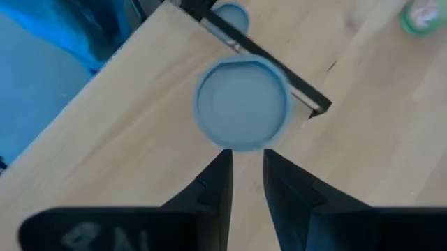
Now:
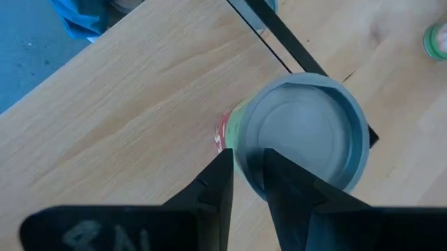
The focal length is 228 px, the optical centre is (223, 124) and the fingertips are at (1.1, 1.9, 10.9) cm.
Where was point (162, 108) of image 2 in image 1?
[159, 106]
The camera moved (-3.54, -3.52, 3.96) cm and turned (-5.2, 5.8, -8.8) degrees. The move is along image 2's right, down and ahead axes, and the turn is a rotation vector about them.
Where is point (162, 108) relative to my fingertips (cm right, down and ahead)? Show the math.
Same point in image 1: (159, 106)
Lens distortion: small
Corrected for the turn = (159, 106) rotated by (5.2, -5.8, 8.8) degrees = (138, 72)
Shift in y = 72 - 108 = -36 px
Pixels from centre = 72 - 124 = -52 px
Depth = (focal length * move down - pixels from centre * move ahead) / shift = (228 * (-3.52) - (-52) * 3.96) / (-36) = (-802.56 - (-205.92)) / (-36) = -596.64 / (-36) = 16.6 cm
Right of the camera = (x - centre x) * depth / focal length = (162 - 223) * 16.6 / 228 = -4.4 cm
Down from the camera = (y - centre y) * depth / focal length = (108 - 124) * 16.6 / 228 = -1.2 cm
From the fingertips = (right, down, depth) - fingertips = (-4.4, -1.2, 16.6) - (1.1, 1.9, 10.9) = (-5.5, -3.1, 5.7) cm
Is that point where the fingertips would close? no
